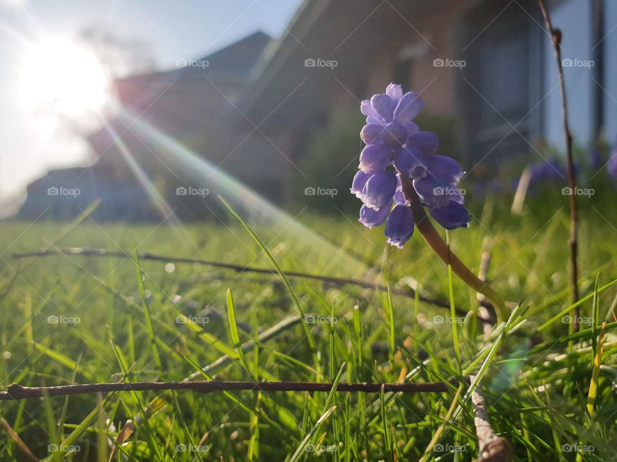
Operator: Confirm or deny: the purple grape hyacinth flower at (407, 165) is wider than 10mm.
Robot: Yes
Operator: the depth at the purple grape hyacinth flower at (407, 165)? [mm] Just the number.
Robot: 144
Operator: How much distance separates the camera from the curved stem at (447, 253)? [mm] Just the number.
Robot: 149
Operator: whats closer to the camera the sunlit grass blade at (279, 271) or the thin bare branch at (239, 270)
Robot: sunlit grass blade
